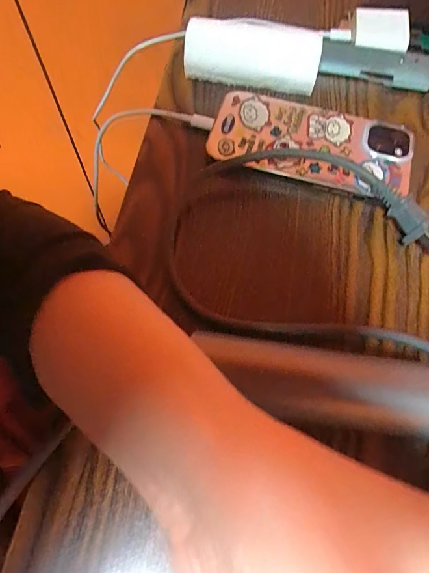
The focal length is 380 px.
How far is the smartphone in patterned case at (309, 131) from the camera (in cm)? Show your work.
Edges: (213, 122), (411, 167)
True size ≈ 14.1 cm
Size in pixels = sqrt((411 - 213)^2 + (167 - 122)^2) = 203 px
Distance = focal length * true size / size in pixels = 380 * 14.1 / 203 = 26.4 cm
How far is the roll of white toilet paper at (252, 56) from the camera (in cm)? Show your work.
Edges: (184, 43), (319, 63)
True size ≈ 10.0 cm
Size in pixels = sqrt((319 - 184)^2 + (63 - 43)^2) = 136 px
Distance = focal length * true size / size in pixels = 380 * 10.0 / 136 = 27.9 cm
